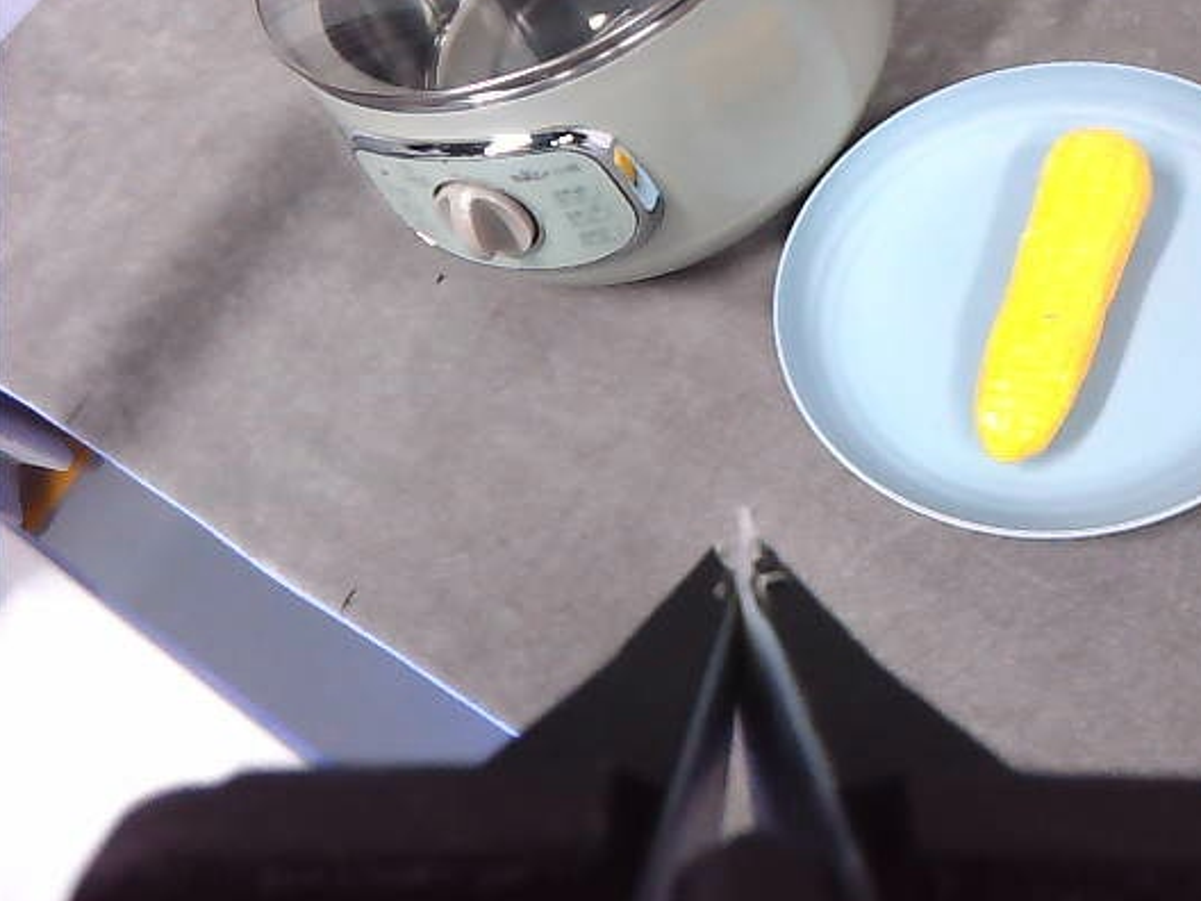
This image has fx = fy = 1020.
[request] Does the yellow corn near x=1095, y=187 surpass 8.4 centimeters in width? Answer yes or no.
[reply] No
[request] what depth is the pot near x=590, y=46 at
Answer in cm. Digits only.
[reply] 33
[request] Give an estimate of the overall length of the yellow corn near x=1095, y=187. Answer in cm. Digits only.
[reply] 13
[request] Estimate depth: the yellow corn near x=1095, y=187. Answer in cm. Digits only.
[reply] 37
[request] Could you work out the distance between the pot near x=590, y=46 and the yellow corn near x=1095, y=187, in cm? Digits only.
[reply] 18
